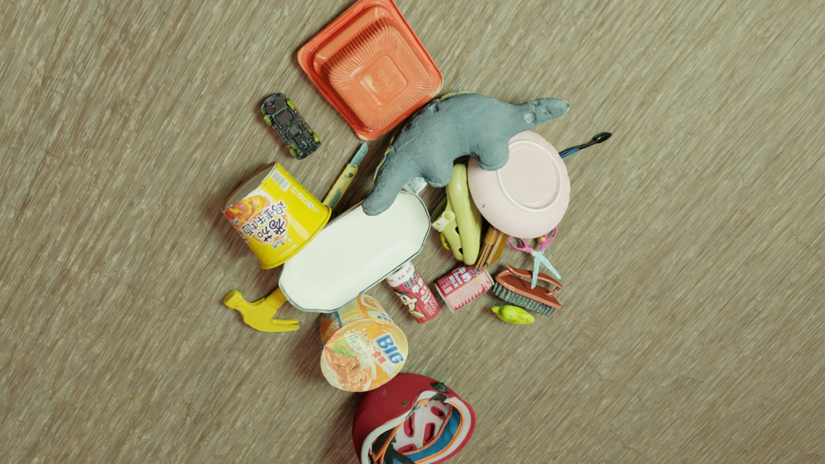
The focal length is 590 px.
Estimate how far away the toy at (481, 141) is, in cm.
90.5
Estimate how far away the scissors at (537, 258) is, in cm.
109.7
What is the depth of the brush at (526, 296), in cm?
112.5
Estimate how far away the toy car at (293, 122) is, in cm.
87.8
